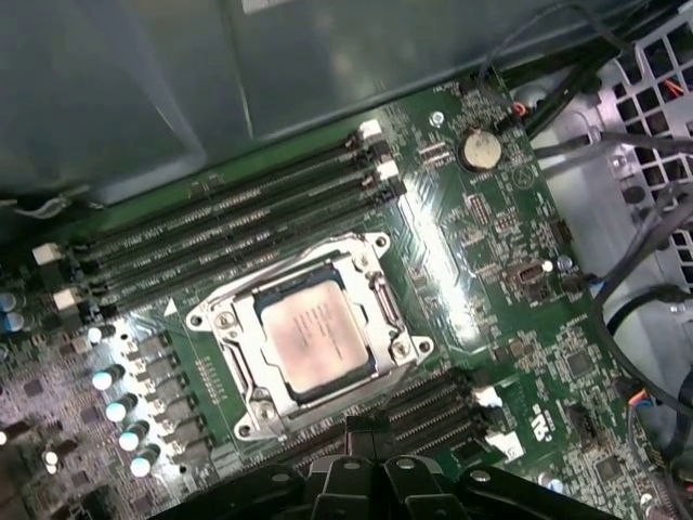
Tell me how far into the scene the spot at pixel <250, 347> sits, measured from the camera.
Approximately 19.5 cm.

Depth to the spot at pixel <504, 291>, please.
Approximately 22.0 cm.

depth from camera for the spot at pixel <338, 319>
Approximately 19.9 cm.

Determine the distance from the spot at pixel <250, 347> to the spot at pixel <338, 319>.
Approximately 4.2 cm.

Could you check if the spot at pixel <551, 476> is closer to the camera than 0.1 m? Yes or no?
No.

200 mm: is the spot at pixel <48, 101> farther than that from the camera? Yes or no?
No.

